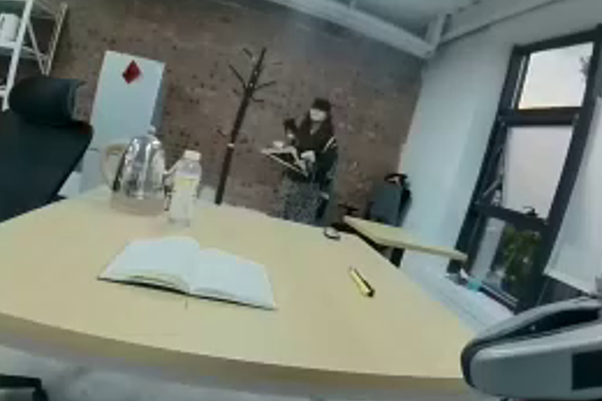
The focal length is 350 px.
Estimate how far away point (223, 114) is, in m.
3.42
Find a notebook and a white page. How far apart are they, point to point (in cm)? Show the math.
Notebook: at (174, 265), depth ~ 58.2 cm
White page: at (221, 276), depth ~ 58.6 cm
Gap across the image ~ 8.5 cm
Depth gap = 58.6 - 58.2 = 0.4 cm
Straight-line distance = sqrt(gap across the image**2 + depth gap**2) = sqrt(8.5**2 + 0.4**2) = 8.5 cm
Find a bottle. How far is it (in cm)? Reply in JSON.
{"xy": [188, 170], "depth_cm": 85.5}
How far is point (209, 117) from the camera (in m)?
3.39
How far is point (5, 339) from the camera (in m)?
0.33
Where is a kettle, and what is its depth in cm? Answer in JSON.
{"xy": [137, 191], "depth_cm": 88.4}
